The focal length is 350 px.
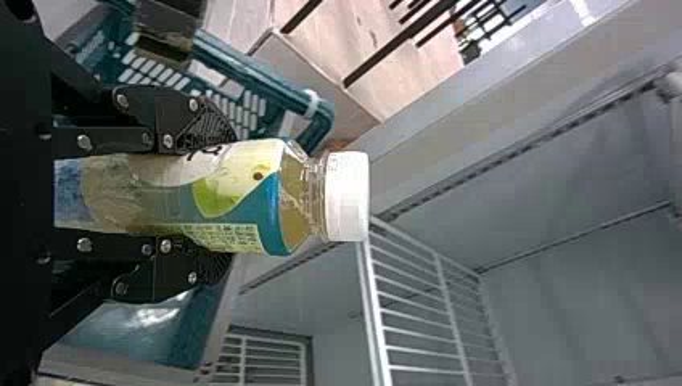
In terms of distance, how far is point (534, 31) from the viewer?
26.1 cm

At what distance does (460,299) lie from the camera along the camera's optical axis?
550 mm

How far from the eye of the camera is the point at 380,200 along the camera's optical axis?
0.382 meters

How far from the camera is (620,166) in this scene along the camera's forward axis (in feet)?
1.238

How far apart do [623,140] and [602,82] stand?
0.099 metres

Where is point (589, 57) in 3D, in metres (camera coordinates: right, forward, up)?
(0.179, 0.255, 0.099)

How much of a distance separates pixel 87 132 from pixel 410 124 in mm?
250

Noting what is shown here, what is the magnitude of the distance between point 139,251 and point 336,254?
362mm

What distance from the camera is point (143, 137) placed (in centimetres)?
13.1

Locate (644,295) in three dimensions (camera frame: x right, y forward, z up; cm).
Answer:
(40.4, 47.1, -14.1)

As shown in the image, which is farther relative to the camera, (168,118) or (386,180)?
(386,180)

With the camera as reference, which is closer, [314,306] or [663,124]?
[663,124]

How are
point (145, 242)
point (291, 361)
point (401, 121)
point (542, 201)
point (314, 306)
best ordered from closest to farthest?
point (145, 242) → point (401, 121) → point (542, 201) → point (314, 306) → point (291, 361)

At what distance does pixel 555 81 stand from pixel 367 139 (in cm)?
16.3

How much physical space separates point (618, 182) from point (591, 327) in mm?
226

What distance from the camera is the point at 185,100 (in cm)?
15.0

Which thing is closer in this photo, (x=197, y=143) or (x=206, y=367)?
(x=197, y=143)

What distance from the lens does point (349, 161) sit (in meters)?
0.150

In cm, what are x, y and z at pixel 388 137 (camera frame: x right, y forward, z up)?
(3.9, 32.4, 5.0)

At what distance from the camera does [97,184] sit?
0.157 metres

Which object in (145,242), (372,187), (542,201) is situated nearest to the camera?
(145,242)

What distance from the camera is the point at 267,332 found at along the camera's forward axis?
0.747 metres

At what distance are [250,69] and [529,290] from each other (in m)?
0.547
